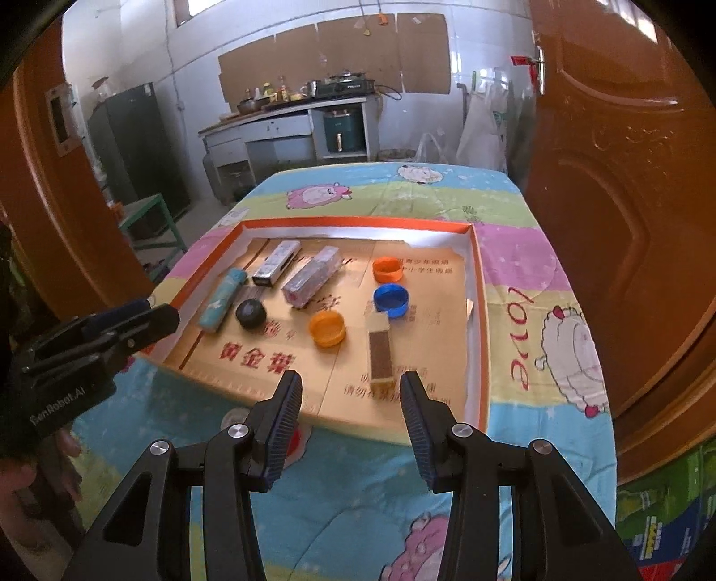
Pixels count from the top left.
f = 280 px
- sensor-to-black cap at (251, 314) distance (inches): 9.7
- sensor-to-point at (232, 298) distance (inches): 10.9
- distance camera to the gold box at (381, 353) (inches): 7.6
